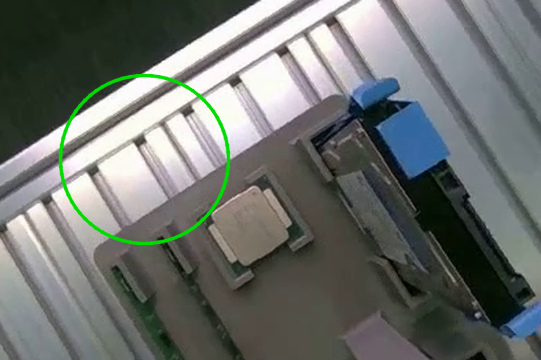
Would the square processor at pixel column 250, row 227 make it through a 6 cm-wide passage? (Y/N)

Y

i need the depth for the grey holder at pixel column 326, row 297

36.8 cm

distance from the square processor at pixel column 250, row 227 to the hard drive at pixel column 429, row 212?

15.3 cm

